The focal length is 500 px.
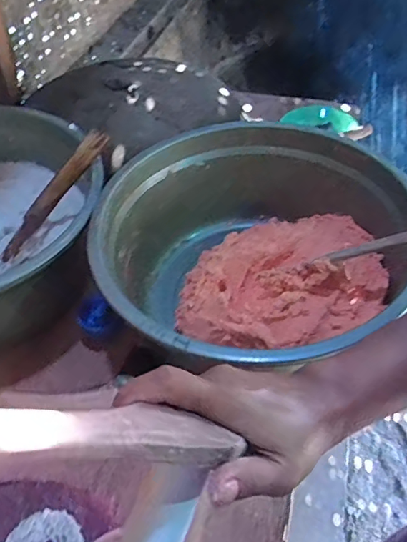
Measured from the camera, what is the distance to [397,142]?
1.649m

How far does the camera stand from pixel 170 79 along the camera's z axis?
3.433ft

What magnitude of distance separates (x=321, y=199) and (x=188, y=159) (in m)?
0.217

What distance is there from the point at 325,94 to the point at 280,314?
150.9 centimetres

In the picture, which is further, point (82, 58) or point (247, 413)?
point (82, 58)

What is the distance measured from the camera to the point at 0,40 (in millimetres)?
1036

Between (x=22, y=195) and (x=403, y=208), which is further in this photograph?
(x=22, y=195)

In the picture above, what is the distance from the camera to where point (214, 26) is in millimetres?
2208

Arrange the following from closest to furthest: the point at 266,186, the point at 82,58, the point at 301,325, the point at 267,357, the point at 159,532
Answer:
the point at 159,532
the point at 267,357
the point at 301,325
the point at 266,186
the point at 82,58

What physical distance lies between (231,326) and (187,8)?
1.721 m

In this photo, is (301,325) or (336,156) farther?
(336,156)

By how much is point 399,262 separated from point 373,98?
1.339 metres

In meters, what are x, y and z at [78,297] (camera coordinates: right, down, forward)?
(-0.173, 0.036, 0.695)

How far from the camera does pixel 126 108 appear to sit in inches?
37.63

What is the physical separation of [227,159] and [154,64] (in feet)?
1.405

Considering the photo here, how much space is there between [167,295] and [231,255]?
0.395ft

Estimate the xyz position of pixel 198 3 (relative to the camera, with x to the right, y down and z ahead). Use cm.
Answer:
(-1.9, -107.8, 199.8)

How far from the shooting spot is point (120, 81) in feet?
3.257

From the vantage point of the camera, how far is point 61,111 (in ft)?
3.052

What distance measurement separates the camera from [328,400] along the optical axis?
1.070 ft

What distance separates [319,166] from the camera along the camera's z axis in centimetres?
74.1

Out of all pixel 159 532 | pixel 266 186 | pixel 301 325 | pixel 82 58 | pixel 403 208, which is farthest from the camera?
pixel 82 58

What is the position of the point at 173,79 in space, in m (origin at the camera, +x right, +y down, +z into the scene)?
(-0.062, -0.401, 1.043)
